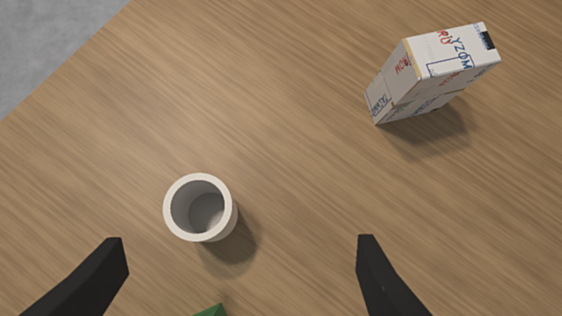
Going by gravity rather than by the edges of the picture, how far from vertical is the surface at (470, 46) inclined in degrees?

90

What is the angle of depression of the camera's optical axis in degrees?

75

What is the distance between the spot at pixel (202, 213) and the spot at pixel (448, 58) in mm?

173

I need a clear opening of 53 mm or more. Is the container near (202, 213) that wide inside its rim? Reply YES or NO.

NO

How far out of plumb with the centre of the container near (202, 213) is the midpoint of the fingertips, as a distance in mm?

34

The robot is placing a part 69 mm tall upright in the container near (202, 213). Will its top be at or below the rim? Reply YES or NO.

NO

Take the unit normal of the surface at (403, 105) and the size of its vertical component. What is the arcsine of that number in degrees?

0

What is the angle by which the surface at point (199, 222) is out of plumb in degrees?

90

